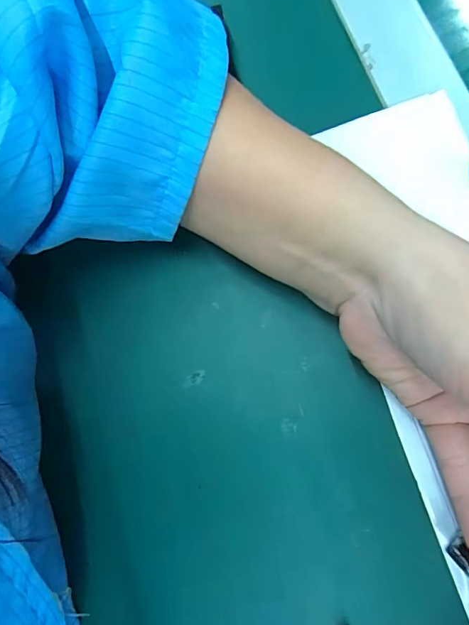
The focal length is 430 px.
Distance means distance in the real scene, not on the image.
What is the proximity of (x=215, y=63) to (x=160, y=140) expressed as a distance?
4.0 cm

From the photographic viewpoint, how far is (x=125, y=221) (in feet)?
0.66

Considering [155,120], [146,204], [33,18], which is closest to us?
[33,18]

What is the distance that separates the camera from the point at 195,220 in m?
0.20

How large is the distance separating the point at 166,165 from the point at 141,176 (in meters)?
0.01

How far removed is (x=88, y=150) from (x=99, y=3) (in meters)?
0.06

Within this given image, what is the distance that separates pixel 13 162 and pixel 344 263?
129 mm

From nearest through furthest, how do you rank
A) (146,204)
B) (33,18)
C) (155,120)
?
(33,18) < (155,120) < (146,204)

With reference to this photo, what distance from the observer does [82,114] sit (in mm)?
174

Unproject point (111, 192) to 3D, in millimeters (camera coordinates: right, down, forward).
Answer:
(-52, -50, 187)

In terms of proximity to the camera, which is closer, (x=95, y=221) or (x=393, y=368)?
(x=393, y=368)

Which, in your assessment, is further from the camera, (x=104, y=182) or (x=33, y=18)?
(x=104, y=182)

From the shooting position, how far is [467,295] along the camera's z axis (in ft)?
0.43

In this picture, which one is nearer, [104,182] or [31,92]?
[31,92]

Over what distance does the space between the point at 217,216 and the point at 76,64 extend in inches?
2.99

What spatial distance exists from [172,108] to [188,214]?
0.04 m

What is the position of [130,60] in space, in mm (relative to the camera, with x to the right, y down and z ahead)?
(-39, -93, 169)

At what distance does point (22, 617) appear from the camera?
0.491 ft

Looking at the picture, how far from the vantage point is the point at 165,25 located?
0.17 m

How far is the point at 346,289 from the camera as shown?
166 millimetres

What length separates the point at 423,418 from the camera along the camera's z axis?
17.3cm

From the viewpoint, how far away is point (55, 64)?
0.17m

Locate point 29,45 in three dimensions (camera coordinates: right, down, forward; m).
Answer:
(-0.069, -0.088, 0.151)
